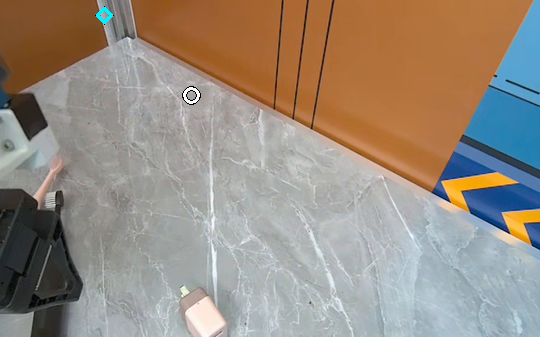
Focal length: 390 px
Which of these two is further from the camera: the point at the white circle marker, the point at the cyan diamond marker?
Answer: point at the cyan diamond marker
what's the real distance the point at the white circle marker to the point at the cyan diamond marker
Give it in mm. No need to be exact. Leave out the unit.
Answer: 244
